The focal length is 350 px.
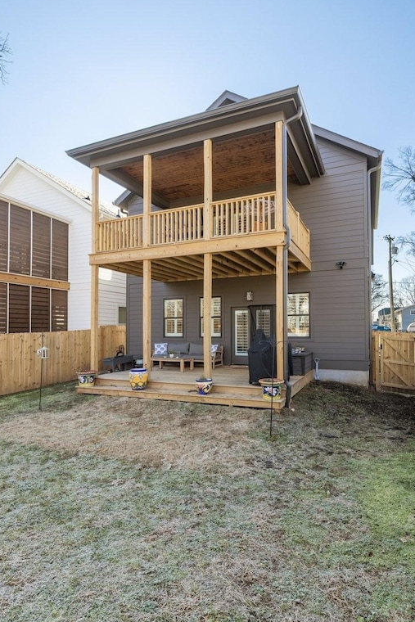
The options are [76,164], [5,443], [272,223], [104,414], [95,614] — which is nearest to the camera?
[95,614]

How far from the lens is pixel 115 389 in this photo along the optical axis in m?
8.34

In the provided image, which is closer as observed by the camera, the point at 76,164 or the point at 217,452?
the point at 217,452

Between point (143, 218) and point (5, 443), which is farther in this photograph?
point (143, 218)

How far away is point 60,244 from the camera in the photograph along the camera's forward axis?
16.0 metres

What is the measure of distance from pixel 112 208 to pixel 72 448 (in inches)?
690

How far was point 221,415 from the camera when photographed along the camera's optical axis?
6.53m

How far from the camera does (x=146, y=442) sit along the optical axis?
5.34m

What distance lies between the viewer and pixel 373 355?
9657 millimetres

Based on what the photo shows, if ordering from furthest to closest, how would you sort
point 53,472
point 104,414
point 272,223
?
point 272,223
point 104,414
point 53,472

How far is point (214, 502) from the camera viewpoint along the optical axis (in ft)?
11.5

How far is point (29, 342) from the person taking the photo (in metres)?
9.64

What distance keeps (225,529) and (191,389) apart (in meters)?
4.80

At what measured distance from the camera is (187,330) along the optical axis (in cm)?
1194

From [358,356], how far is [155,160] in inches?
299

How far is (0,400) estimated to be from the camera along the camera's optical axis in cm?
849

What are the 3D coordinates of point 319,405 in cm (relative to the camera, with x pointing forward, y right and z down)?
(727, 237, 197)

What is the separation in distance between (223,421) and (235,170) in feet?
22.6

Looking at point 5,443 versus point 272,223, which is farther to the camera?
point 272,223

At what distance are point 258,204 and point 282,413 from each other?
4278 mm

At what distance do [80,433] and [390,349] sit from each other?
793 centimetres

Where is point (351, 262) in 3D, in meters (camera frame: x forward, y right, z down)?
(9.71, 4.12, -1.40)

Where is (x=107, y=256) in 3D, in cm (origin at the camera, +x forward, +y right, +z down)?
(908, -253, -141)
